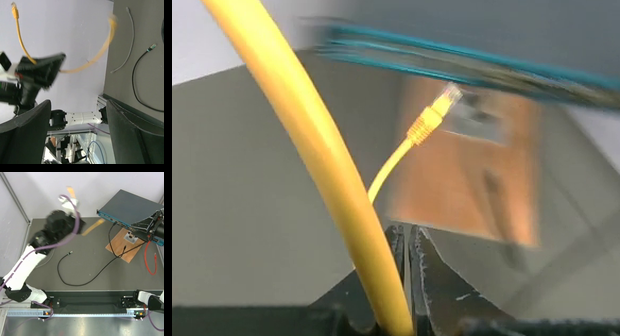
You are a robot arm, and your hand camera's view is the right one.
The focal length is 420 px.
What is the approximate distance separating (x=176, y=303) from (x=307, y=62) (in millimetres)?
437

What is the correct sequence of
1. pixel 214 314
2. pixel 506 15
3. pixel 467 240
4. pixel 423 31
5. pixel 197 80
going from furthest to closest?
pixel 197 80 → pixel 467 240 → pixel 506 15 → pixel 423 31 → pixel 214 314

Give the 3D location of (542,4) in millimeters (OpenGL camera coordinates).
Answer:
(151, 168, -429)

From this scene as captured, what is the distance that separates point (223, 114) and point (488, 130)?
17.28 inches

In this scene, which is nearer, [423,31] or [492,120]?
[423,31]

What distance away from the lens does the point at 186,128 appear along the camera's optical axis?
63.6 cm

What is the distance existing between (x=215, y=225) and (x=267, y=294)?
0.404 ft

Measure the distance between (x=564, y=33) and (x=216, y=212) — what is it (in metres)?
0.492

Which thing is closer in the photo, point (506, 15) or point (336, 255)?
point (506, 15)

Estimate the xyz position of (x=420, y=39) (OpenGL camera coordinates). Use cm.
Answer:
(2.2, 11.5, -37.4)

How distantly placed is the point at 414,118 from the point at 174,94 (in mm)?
387

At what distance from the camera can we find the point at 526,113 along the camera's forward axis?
30.28 inches

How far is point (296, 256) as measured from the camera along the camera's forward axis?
57.2 centimetres

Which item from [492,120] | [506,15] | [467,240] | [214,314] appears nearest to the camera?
[214,314]

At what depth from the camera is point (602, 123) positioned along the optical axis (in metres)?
0.761

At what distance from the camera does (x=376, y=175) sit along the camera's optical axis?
2.137 feet

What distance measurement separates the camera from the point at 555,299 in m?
0.611

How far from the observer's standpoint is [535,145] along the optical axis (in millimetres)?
743

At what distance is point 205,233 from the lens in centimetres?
56.5

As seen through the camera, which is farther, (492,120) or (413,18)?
(492,120)

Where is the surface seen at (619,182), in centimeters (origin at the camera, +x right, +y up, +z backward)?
(40.7, -2.6, -74.3)

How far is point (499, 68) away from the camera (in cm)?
38.6

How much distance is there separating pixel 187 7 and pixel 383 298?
62.4cm
